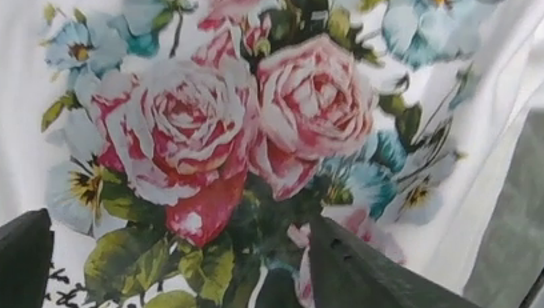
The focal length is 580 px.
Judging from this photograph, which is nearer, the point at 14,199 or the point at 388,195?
the point at 14,199

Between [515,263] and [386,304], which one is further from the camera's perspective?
[515,263]

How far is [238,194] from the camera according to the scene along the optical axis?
26.7 centimetres

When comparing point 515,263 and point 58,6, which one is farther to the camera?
point 515,263

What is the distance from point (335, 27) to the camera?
27.6 centimetres

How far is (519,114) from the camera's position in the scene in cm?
29.5

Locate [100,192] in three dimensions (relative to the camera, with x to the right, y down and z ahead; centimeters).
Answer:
(-7.7, 1.7, 25.3)

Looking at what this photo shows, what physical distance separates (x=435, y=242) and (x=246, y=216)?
0.286 feet

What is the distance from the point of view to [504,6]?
0.931 ft

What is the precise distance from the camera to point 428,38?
0.941 ft

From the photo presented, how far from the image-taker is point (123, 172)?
25.6 cm

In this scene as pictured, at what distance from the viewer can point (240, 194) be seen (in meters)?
0.27

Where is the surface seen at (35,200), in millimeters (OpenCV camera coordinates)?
(-105, 21, 245)

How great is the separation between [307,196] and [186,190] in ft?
0.19

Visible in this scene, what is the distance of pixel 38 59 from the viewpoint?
9.62 inches

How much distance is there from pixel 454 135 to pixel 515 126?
51mm

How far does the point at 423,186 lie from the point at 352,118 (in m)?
0.04

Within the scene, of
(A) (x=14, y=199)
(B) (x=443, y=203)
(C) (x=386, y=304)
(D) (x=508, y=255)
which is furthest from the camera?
(D) (x=508, y=255)

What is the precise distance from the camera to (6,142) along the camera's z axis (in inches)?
9.51

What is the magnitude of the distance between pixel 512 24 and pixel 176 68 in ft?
0.50

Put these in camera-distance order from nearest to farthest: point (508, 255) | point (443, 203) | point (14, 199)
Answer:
point (14, 199)
point (443, 203)
point (508, 255)

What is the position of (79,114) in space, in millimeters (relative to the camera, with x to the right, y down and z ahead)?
(-86, -18, 249)

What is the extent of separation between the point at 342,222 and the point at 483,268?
0.08 meters
